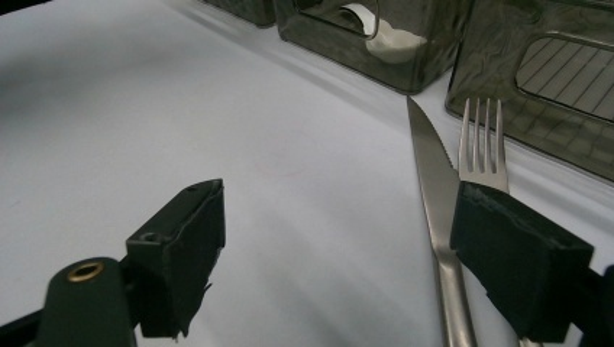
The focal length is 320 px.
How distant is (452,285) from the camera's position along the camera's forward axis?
0.13 metres

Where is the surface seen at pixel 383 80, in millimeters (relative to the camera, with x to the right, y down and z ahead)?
(54, -66, 224)

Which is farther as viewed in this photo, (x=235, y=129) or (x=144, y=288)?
(x=235, y=129)

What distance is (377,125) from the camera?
0.657 feet

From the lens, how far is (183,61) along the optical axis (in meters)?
0.28

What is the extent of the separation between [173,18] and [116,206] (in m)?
0.27

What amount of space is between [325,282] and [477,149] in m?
0.11

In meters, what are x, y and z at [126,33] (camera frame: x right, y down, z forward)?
(-0.195, -0.151, 0.338)

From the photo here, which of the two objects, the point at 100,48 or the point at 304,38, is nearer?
the point at 304,38

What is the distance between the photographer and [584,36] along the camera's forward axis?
0.13 metres

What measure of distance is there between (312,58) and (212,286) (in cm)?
19.7

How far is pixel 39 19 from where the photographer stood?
391mm

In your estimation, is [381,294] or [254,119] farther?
[254,119]

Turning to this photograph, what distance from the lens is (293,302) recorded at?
13.2 cm

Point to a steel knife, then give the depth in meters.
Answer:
(433, 180), 0.165 meters

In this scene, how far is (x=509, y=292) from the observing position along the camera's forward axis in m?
0.07

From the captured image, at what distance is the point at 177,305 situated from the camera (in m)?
0.06

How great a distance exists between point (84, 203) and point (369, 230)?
6.41 inches
